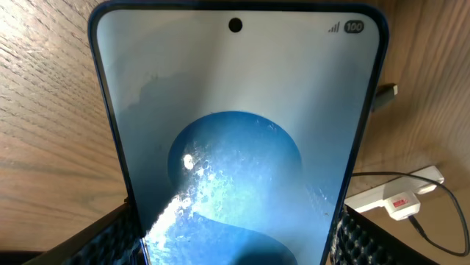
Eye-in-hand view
### What up/down adjustment of the end effector, in its own frame, centers it on the phone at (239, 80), in millimetres?
up: 56 mm

### Which way to the white adapter at (392, 196) from the tool tip, left or right?
right

### What's the forward offset of the white adapter at (392, 196) from the fingertips along the tool axis, in millimetres?
246 mm

